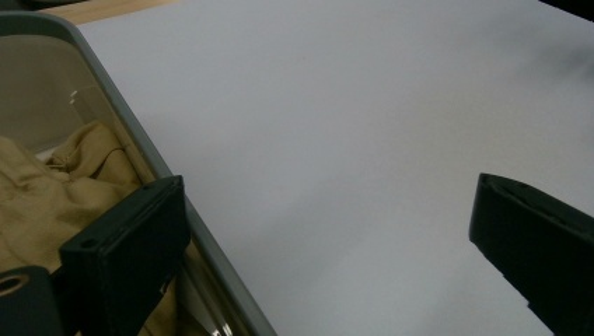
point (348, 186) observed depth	22.3 centimetres.
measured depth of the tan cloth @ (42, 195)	12.1 centimetres.
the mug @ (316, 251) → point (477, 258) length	Not in frame.
